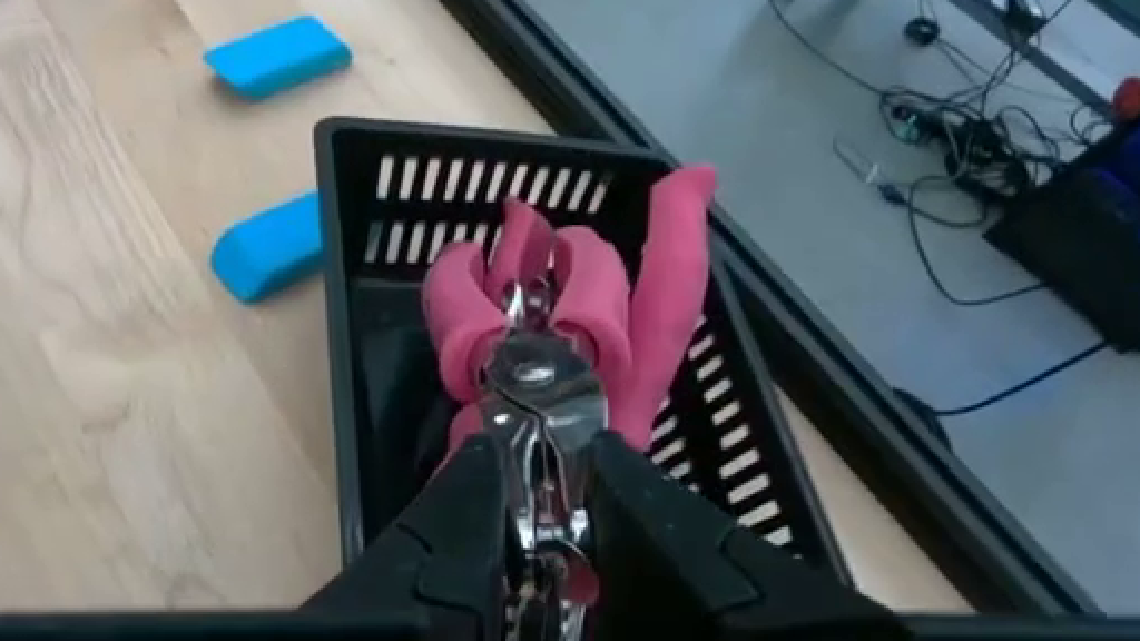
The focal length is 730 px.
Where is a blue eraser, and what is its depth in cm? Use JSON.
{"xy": [290, 54], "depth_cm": 26.9}
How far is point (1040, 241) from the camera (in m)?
1.886
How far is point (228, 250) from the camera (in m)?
0.218
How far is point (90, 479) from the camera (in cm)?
18.0
